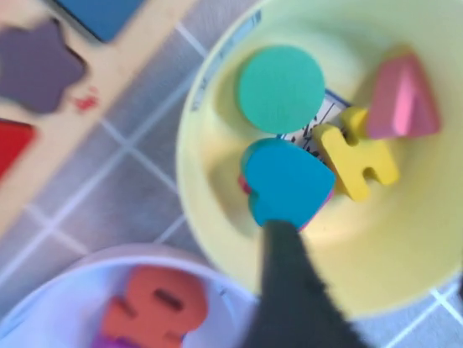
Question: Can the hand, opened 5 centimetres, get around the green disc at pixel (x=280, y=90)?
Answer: yep

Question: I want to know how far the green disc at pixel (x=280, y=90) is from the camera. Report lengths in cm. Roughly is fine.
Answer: The camera is 20 centimetres from the green disc at pixel (x=280, y=90).

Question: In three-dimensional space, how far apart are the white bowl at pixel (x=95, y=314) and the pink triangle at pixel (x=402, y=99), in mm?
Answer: approx 159 millimetres

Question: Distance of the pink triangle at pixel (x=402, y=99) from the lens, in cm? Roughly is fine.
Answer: I'd say 20 centimetres.

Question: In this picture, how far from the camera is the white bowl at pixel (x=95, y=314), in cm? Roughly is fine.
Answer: It's 23 centimetres away.

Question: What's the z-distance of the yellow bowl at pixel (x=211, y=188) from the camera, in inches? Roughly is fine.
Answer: That's 9 inches.

